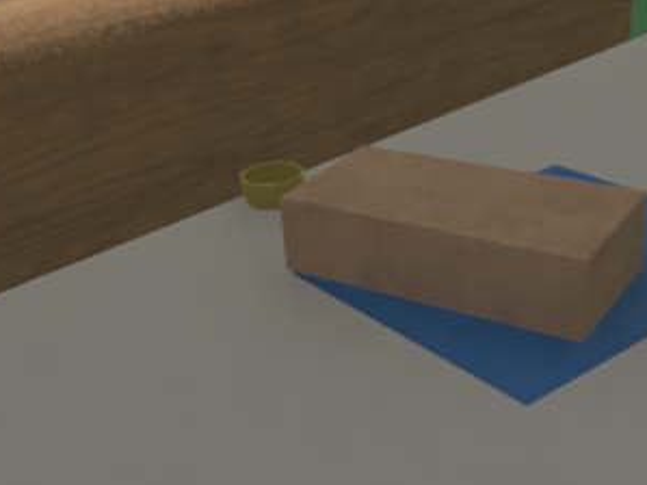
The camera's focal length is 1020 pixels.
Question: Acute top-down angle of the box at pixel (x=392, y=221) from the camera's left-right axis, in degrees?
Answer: 34

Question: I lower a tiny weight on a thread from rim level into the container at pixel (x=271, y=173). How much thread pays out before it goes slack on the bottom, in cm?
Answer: 1.7

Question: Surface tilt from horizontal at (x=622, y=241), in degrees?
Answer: 89

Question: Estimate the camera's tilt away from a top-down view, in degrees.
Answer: 64

